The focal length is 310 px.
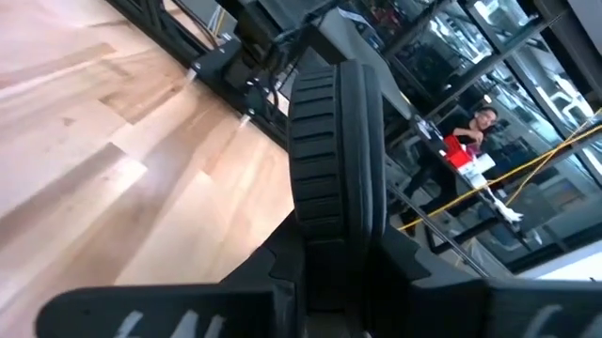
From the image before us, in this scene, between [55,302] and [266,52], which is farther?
[266,52]

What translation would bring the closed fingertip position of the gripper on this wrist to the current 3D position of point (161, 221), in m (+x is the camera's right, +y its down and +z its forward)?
(-0.153, 0.031, 0.187)

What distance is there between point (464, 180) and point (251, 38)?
7.706 ft

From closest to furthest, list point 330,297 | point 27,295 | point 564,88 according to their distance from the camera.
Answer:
point 330,297 < point 27,295 < point 564,88

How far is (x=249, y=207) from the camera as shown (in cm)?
39.4

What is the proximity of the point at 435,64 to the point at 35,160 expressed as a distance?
11.954 ft

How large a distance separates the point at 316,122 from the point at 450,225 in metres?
4.651

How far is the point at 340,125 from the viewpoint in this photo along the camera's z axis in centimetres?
7.8

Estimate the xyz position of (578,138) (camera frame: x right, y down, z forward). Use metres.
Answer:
(2.987, -0.349, 3.331)

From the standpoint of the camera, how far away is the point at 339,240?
3.10 inches

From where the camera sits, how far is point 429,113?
3575mm

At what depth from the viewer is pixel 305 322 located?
3.14 inches

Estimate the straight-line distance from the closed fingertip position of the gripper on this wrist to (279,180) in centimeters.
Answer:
37.6

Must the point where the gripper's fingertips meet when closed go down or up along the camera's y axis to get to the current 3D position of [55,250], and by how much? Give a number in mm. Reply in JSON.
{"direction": "down", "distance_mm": 41}

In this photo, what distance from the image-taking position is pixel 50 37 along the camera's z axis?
0.336 meters

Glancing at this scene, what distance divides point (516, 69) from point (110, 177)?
3.875 meters

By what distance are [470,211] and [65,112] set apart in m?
4.717

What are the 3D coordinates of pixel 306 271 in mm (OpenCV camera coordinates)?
(0, 25, 75)

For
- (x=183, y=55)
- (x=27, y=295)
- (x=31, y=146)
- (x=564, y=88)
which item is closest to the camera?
(x=27, y=295)

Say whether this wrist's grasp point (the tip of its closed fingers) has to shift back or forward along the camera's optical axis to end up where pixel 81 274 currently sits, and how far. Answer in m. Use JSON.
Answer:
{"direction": "forward", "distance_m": 0.115}

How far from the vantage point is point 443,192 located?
10.245ft

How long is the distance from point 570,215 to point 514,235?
2.397 metres

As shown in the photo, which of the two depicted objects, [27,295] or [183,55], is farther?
[183,55]

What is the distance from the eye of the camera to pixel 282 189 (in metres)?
0.473

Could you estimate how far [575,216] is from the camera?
4166 millimetres

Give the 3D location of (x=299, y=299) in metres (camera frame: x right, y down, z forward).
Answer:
(-0.002, 0.028, 0.064)

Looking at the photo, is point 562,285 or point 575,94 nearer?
point 562,285
